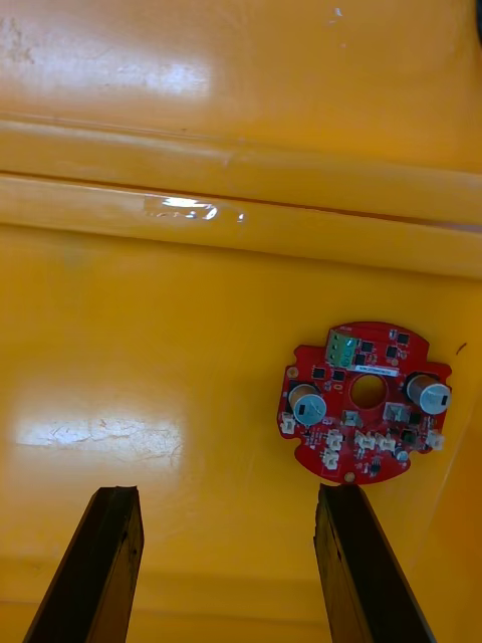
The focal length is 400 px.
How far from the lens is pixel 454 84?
169mm

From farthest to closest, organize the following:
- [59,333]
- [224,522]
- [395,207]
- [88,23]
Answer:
[224,522]
[59,333]
[88,23]
[395,207]

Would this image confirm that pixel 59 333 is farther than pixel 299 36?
Yes

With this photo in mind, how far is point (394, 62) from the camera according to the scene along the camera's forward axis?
16.6 cm

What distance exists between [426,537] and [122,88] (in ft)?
1.02

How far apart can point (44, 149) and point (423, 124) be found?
156mm

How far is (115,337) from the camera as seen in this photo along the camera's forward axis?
207 mm

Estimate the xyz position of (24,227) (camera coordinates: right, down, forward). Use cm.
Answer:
(-9.9, -4.0, 18.8)

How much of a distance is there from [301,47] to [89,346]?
17.2cm

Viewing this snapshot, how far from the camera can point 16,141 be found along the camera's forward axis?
116mm

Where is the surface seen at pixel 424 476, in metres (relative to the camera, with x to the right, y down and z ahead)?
(0.118, 0.101, 0.239)

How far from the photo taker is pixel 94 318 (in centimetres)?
20.4

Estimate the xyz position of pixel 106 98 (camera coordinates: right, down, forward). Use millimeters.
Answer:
(-54, -93, 170)

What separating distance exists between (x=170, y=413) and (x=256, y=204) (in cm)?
14.1

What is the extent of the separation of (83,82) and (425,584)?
34.8 cm

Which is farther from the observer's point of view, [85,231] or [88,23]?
[88,23]

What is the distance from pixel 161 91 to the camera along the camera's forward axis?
0.17 metres

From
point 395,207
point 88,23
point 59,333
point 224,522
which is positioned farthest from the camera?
point 224,522

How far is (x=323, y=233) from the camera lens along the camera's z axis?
4.92 inches

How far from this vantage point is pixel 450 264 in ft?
0.42

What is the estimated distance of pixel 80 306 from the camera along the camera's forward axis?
0.661 feet

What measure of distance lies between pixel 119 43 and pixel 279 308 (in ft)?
0.45
